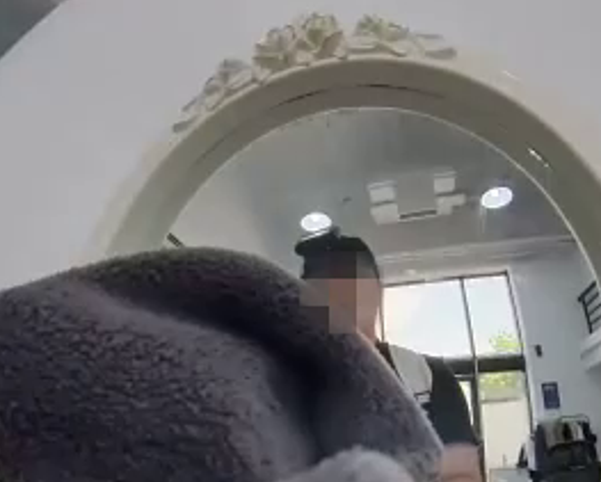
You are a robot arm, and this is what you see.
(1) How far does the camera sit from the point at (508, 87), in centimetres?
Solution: 28.6 centimetres.
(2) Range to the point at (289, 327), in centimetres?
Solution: 7.8 centimetres.
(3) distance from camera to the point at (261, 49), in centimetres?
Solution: 39.1 centimetres.
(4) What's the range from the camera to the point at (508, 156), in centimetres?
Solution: 31.4 centimetres.
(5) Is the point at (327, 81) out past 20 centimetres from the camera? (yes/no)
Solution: Yes.
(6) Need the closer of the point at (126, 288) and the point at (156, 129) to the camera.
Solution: The point at (126, 288).
